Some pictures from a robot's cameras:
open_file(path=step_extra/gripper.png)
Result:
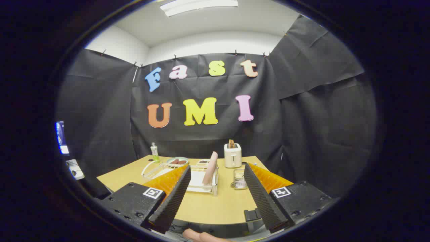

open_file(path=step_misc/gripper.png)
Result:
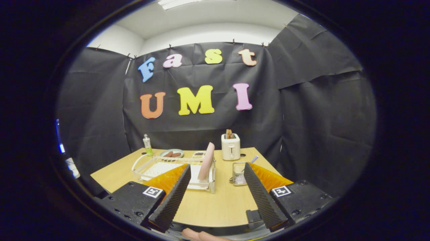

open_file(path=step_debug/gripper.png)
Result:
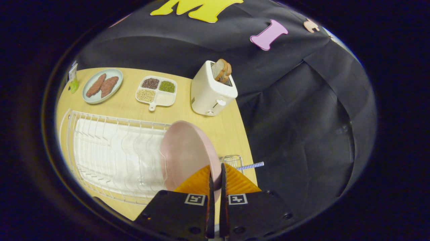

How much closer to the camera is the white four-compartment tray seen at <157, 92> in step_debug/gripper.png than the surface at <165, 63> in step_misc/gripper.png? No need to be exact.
54 centimeters
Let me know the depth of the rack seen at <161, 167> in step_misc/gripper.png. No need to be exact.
53 centimeters
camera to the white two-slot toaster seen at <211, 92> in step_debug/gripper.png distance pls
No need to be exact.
34 centimeters
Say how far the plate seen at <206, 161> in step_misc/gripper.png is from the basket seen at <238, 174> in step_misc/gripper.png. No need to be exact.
16 centimeters
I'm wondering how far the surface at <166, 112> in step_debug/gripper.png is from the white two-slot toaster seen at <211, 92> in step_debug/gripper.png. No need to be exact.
19 centimeters
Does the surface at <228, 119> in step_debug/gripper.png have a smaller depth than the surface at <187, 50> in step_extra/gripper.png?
yep
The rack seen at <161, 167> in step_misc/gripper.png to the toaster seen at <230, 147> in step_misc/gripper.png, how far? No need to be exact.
47 centimeters
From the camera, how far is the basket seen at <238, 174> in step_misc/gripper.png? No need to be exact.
40 centimeters
